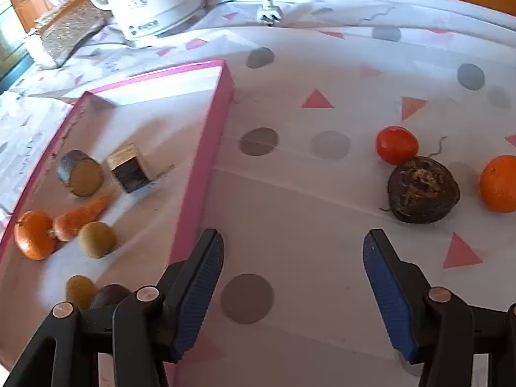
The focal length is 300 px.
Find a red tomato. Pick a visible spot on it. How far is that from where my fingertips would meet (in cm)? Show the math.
Where the fingertips would meet: pixel (294, 236), depth ≈ 12.9 cm
Red tomato: pixel (397, 144), depth ≈ 19.7 cm
Forward = object depth − fingertip depth = 19.7 − 12.9 = 6.8 cm
Right of the fingertips ≈ 7.0 cm
Down from the fingertips ≈ -4.3 cm
Total distance = √(forward² + right² + down²) = √(6.8² + 7.0² + (-4.3)²) = 10.7 cm
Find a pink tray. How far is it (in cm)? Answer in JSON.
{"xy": [171, 113], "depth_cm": 27.2}
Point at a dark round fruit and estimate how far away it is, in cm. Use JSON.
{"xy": [421, 188], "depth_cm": 16.8}
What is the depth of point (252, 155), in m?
0.226
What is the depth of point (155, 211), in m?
0.200
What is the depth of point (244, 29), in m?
0.314
